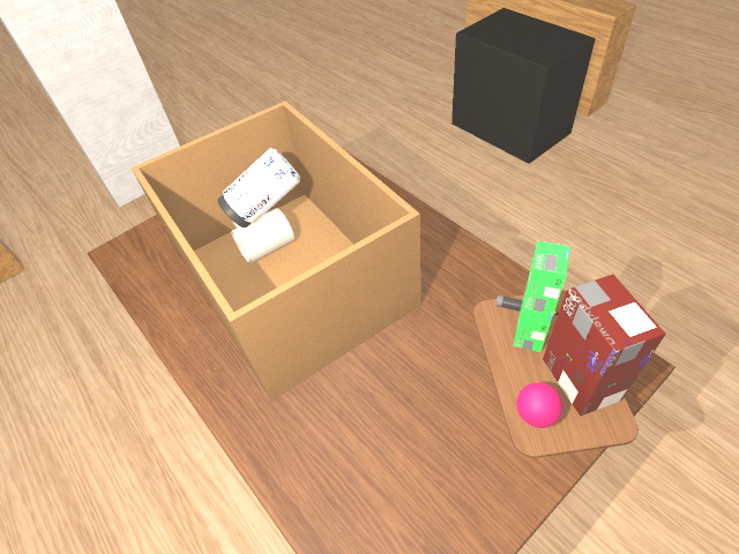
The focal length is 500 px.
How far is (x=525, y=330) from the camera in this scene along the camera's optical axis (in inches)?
27.45

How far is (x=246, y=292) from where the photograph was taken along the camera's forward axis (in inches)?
36.82

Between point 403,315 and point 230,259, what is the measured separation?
1.211 ft

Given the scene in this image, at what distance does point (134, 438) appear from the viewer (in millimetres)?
1630

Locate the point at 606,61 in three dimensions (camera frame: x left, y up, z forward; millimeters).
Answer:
(-1094, 993, 2323)

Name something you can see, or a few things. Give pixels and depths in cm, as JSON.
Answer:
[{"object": "jar", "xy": [259, 188], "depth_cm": 88.2}, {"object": "box", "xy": [601, 343], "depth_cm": 55.9}, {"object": "mug", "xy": [263, 236], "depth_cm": 94.3}, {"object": "ball", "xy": [539, 405], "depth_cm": 61.9}]

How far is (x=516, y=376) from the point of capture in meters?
0.704

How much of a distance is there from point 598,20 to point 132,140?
2.124 m

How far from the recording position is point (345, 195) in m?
0.896

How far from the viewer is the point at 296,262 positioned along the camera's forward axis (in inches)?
38.30

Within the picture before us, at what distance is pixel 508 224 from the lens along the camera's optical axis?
82.54 inches

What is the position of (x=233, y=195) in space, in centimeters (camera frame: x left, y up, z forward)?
(23.9, 14.3, 88.7)

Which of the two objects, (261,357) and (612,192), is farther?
(612,192)

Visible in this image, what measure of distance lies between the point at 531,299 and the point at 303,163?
557 mm

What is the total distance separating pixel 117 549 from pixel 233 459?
3.242ft

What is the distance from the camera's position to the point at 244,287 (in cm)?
94.3

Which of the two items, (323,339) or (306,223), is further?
(306,223)

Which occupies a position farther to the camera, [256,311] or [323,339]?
[323,339]
